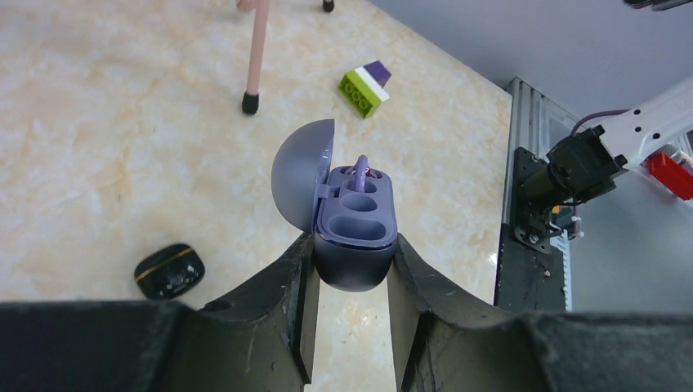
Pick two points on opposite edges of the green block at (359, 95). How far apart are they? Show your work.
True size ≈ 6.6 cm
Opposite edges: (343, 77), (373, 111)
Size in the image = √((373 - 343)² + (111 - 77)²) = 45 px
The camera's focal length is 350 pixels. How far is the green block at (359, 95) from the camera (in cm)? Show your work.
Distance = focal length × true size / size in the image = 350 × 6.6 / 45 = 51.3 cm
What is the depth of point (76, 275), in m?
0.295
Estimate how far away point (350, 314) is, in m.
0.375
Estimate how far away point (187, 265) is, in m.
0.312
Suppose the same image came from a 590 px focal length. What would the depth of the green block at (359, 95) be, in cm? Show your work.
Distance = focal length × true size / size in the image = 590 × 6.6 / 45 = 86.5 cm
